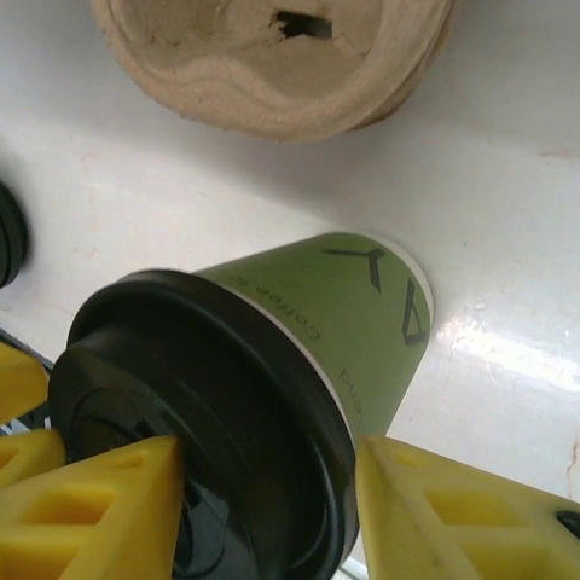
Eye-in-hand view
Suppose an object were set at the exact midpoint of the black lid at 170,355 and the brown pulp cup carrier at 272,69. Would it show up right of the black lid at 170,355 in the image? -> yes
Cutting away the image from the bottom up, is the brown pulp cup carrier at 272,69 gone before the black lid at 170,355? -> no
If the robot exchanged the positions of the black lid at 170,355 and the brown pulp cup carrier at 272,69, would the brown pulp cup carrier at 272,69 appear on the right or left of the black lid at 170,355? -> left
